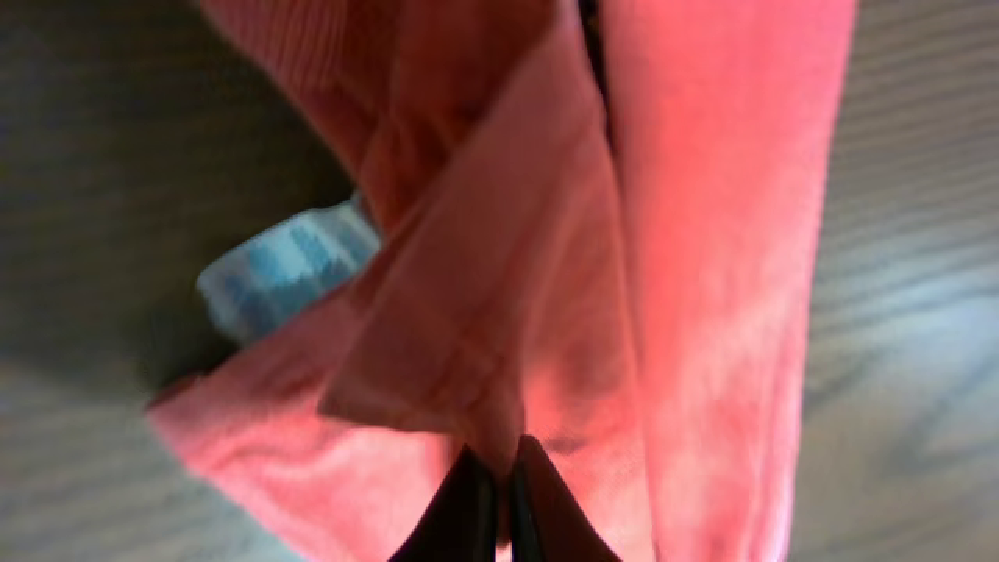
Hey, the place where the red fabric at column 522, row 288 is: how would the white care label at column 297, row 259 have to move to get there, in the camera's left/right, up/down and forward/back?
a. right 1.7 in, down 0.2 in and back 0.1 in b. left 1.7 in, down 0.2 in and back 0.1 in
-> a
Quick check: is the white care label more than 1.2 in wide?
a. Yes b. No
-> b
